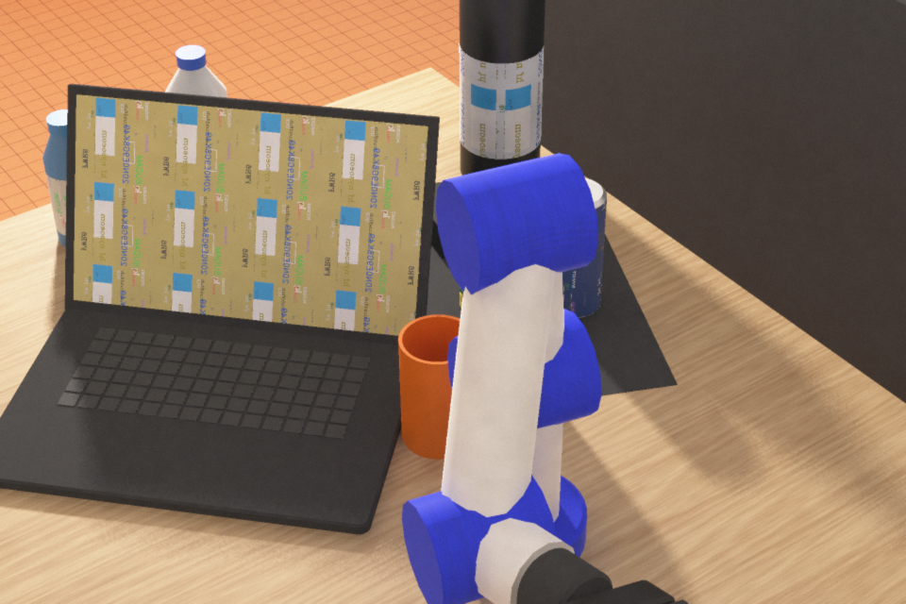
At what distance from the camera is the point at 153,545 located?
130.7cm

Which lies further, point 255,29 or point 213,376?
point 255,29

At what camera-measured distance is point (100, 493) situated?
134.0cm

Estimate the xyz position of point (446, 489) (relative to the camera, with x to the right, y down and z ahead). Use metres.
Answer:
(-0.004, 0.135, 1.148)

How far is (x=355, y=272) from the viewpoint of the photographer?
4.857ft

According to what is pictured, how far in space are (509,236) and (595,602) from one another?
255mm

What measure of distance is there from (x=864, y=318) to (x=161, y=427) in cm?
76.9

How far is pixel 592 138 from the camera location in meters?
2.009

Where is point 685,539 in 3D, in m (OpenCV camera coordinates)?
(0.192, 0.196, 1.309)

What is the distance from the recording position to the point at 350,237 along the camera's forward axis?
1.474 m

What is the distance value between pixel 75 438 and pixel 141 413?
0.061 meters

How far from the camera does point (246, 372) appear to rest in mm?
1459

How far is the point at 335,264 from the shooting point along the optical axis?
148.2 centimetres

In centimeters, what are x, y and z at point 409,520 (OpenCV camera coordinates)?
(-3.2, 16.0, 116.4)

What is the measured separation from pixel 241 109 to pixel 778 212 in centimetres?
63.6

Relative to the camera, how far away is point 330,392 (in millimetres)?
1437

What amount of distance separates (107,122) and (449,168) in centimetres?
41.4

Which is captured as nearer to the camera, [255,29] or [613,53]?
[613,53]

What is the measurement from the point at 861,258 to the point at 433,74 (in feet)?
1.837

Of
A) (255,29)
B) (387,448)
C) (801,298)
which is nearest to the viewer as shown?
(387,448)

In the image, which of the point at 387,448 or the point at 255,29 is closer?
the point at 387,448

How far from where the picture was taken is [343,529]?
4.304 feet

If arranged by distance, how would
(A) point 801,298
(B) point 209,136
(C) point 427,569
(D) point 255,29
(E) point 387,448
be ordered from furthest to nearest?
(D) point 255,29 > (A) point 801,298 > (B) point 209,136 > (E) point 387,448 > (C) point 427,569
